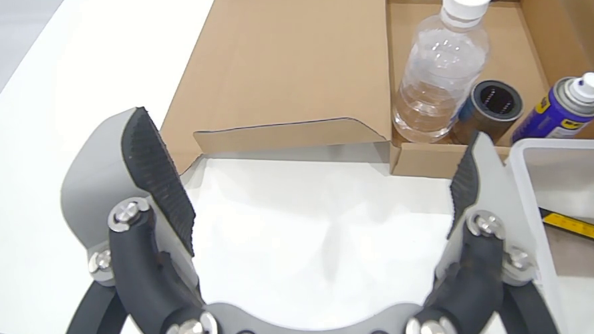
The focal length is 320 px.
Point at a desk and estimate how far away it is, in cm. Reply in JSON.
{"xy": [320, 222], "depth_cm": 32.5}
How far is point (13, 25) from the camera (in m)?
1.769
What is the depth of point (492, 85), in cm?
31.8
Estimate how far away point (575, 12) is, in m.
0.417
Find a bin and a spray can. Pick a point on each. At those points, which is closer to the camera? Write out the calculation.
Bin: at (584, 149), depth ≈ 25.3 cm
Spray can: at (560, 113), depth ≈ 28.2 cm
Compare the depths: 25.3 < 28.2
Closer to the camera: bin
